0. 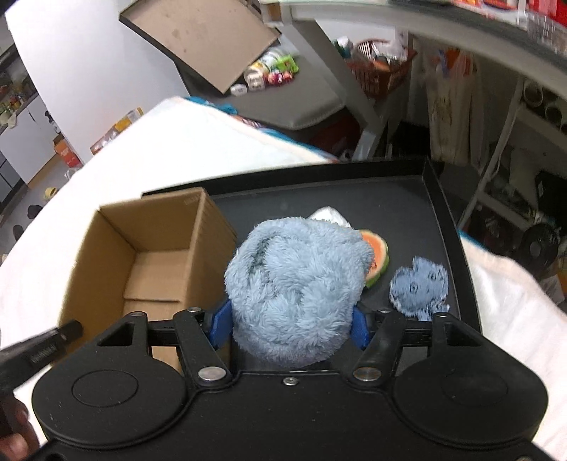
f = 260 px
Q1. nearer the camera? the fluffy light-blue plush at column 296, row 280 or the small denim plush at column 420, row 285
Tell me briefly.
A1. The fluffy light-blue plush is in front.

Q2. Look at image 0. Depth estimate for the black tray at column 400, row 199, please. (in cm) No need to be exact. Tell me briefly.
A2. Looks like 28 centimeters.

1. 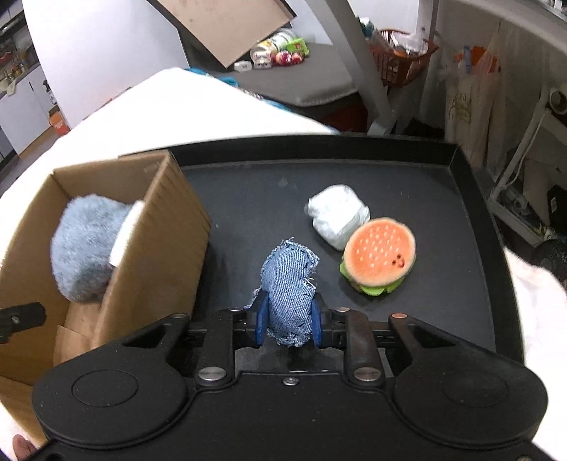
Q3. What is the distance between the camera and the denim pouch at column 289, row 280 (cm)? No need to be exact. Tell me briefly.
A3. It's 13 centimeters away.

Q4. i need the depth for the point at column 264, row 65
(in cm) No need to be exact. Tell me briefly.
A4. The depth is 52 centimeters.

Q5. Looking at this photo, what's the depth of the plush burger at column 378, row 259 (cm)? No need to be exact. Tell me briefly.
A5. I'd say 16 centimeters.

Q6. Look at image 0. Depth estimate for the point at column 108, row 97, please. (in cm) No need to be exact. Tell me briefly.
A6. Roughly 102 centimeters from the viewpoint.

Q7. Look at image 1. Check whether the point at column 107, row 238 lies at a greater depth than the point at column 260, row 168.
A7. no

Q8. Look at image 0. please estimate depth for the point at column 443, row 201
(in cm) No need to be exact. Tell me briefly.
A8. Estimated at 24 centimeters.

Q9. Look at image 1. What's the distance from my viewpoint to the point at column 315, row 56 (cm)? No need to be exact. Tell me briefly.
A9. I'd say 56 centimeters.

